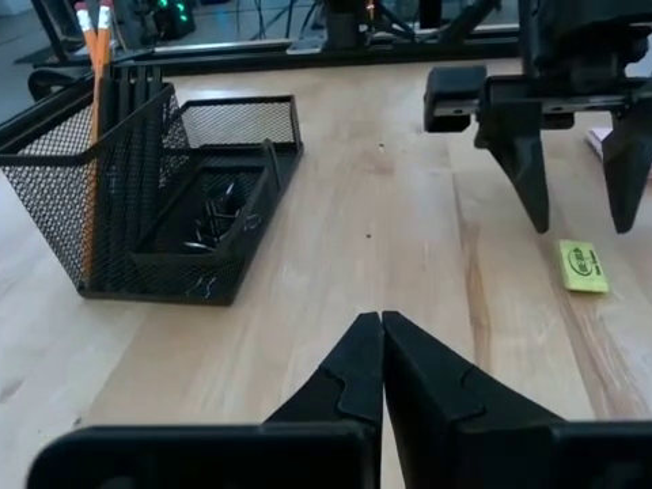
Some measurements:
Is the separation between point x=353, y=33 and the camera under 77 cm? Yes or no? yes
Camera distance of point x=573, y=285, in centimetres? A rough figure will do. 23
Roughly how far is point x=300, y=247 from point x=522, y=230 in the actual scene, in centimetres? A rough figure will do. 14
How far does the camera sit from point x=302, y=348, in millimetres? 225
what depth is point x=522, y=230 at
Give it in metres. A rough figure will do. 0.28
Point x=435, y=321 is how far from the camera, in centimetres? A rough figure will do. 23
